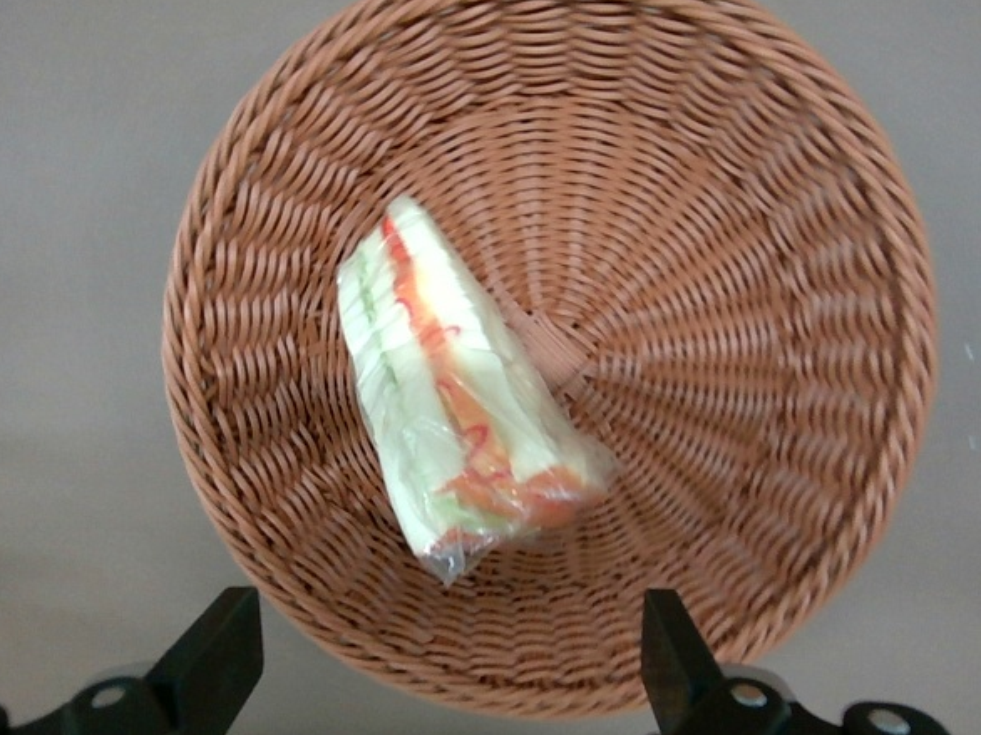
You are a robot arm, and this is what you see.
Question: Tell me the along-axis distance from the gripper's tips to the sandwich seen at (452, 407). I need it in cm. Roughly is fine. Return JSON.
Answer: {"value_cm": 3}

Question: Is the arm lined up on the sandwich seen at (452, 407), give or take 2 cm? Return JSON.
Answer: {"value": false}

